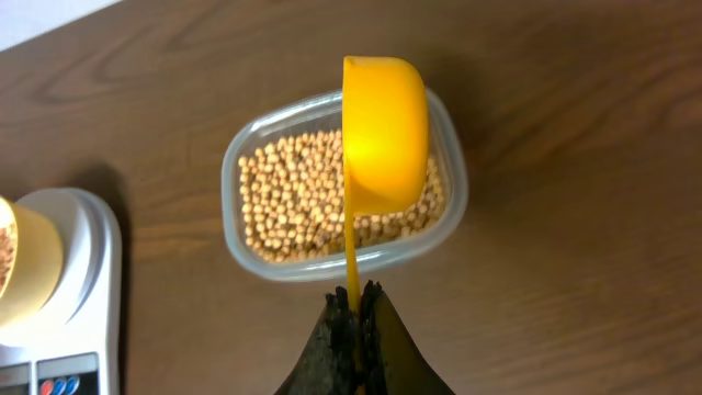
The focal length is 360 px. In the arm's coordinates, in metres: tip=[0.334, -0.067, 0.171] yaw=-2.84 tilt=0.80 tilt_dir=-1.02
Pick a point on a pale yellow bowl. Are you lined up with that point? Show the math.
Pale yellow bowl: pixel (37, 264)
Spot straight below the gripper: (408, 324)
Error right in the picture ~ -0.285 m
Error up in the picture ~ 0.041 m
Picture right, in the arm's axes = (cos(yaw), sin(yaw)) = (cos(-2.84), sin(-2.84)) = (-0.955, -0.297)
Picture up, in the arm's axes = (-sin(yaw), cos(yaw)) = (0.297, -0.955)
Move = error right * picture right + error up * picture up = -0.285 * (-0.955, -0.297) + 0.041 * (0.297, -0.955) = (0.284, 0.045) m
New position = tip + move = (0.334, -0.067) + (0.284, 0.045) = (0.618, -0.022) m
Length of the move = sqrt(0.284**2 + 0.045**2) = 0.288 m
Lined up (within 0.02 m)? 0.288 >= 0.02, so no
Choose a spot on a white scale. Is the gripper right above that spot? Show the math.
White scale: pixel (57, 346)
Spot straight below the gripper: (408, 324)
Error right in the picture ~ -0.303 m
Error up in the picture ~ -0.022 m
Picture right, in the arm's axes = (cos(yaw), sin(yaw)) = (cos(-2.84), sin(-2.84)) = (-0.955, -0.297)
Picture up, in the arm's axes = (-sin(yaw), cos(yaw)) = (0.297, -0.955)
Move = error right * picture right + error up * picture up = -0.303 * (-0.955, -0.297) + (-0.022) * (0.297, -0.955) = (0.283, 0.111) m
New position = tip + move = (0.334, -0.067) + (0.283, 0.111) = (0.617, 0.044) m
Length of the move = sqrt(0.283**2 + 0.111**2) = 0.304 m
Lined up (within 0.02 m)? 0.304 >= 0.02, so no
